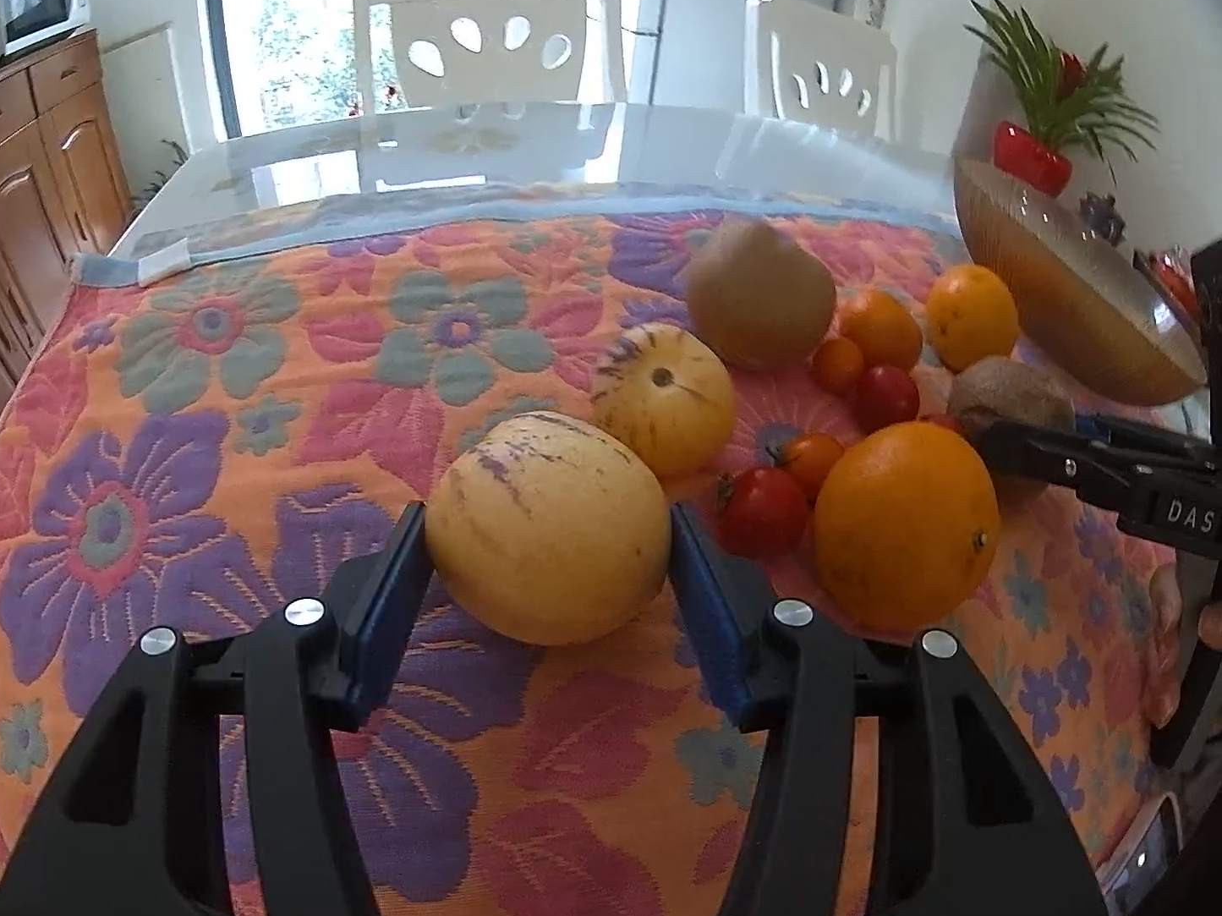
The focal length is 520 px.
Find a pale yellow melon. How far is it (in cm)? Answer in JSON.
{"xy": [548, 528], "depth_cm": 9.4}
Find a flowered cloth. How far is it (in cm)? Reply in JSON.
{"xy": [210, 418], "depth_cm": 16.2}
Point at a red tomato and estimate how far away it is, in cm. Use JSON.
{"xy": [764, 511], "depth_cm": 13.4}
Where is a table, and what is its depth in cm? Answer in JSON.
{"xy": [463, 139], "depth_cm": 39.7}
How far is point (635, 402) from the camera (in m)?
0.144
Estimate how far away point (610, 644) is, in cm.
12.1
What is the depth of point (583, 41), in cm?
60.8
